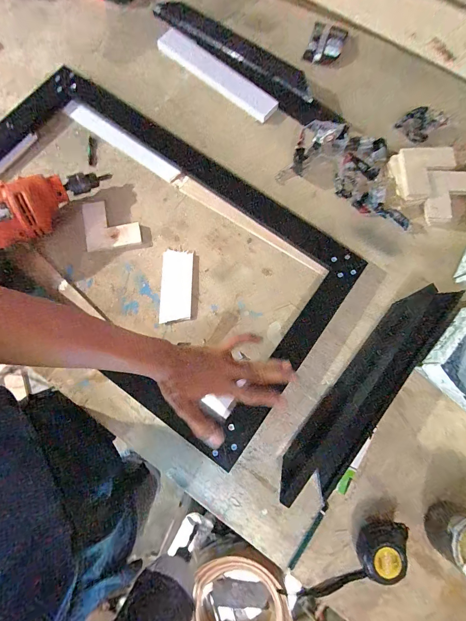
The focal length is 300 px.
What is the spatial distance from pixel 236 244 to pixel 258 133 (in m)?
0.231

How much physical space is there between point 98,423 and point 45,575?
0.180 metres

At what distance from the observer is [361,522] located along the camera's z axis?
0.433 m

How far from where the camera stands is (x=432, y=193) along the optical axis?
0.512 meters

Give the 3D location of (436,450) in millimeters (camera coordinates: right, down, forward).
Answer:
(307, 211, 460)

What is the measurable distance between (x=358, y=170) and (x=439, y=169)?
13.7 cm

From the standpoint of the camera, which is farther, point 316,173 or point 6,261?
point 316,173

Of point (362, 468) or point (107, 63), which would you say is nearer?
point (362, 468)

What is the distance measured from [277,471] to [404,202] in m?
0.492

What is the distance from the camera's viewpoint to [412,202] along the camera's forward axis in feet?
1.711

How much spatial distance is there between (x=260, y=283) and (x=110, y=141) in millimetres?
390

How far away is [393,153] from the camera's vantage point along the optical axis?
1.763ft

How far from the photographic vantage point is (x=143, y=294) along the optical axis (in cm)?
50.7

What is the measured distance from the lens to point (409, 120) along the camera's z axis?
54.2 centimetres

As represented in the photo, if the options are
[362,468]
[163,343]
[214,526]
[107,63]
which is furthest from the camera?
[107,63]

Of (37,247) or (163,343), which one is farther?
(37,247)

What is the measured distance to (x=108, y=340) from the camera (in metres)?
0.357

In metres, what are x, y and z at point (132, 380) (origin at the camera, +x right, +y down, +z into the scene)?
(-0.142, 0.099, 0.431)

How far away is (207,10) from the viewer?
0.657m

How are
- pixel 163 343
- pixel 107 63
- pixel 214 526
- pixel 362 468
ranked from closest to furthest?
pixel 163 343
pixel 362 468
pixel 214 526
pixel 107 63

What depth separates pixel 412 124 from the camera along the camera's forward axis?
543 mm

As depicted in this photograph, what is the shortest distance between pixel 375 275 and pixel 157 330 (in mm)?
369

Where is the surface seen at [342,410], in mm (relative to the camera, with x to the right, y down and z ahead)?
(160, 148, 447)
